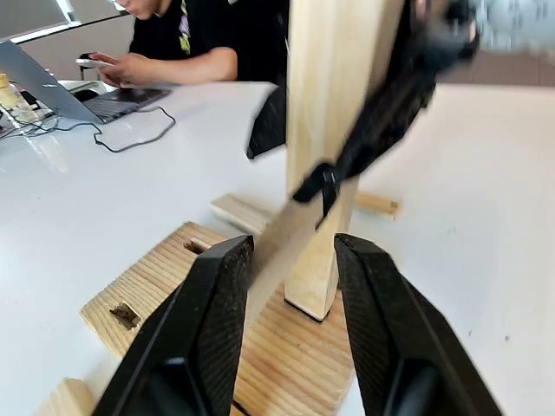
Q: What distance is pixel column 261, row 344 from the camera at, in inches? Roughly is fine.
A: 8 in
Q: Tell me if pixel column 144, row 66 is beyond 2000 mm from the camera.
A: no
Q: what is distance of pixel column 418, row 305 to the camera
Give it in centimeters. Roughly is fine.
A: 6 cm
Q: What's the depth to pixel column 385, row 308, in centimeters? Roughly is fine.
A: 6 cm
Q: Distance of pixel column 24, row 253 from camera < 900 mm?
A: yes
